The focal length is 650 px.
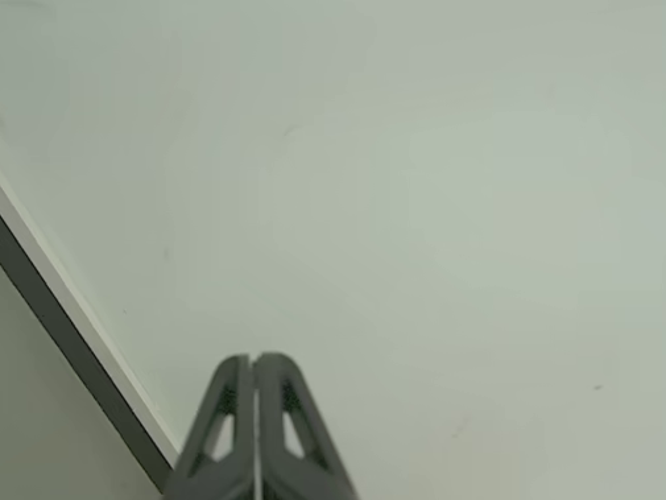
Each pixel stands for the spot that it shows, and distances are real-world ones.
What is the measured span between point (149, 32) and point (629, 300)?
56.0cm

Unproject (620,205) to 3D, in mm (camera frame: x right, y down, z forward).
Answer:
(278, -42, 677)

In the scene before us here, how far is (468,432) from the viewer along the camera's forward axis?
2.660ft

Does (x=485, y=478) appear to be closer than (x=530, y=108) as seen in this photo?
No

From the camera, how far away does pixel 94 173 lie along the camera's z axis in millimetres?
670

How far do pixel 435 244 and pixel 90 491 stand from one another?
0.504 metres

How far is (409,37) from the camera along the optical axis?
0.609m

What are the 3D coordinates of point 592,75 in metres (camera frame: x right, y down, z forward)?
(0.228, -0.153, 0.623)

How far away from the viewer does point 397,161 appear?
65.9 centimetres

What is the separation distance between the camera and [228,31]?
60.5 cm

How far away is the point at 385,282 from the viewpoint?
0.721m

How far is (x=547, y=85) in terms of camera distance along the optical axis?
627mm

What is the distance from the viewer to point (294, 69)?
621mm

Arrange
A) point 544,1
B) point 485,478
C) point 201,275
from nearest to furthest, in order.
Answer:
1. point 544,1
2. point 201,275
3. point 485,478

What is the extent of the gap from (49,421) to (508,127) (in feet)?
1.936

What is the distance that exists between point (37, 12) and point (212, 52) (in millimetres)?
171

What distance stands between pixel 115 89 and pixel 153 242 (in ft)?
0.550

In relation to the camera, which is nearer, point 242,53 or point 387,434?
point 242,53

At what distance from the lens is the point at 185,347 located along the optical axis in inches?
30.25

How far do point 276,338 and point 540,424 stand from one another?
0.338 meters

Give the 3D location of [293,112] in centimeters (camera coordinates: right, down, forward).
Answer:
(-3.9, -13.2, 63.9)

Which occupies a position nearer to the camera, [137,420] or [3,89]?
[3,89]

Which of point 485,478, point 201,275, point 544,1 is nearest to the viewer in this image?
point 544,1
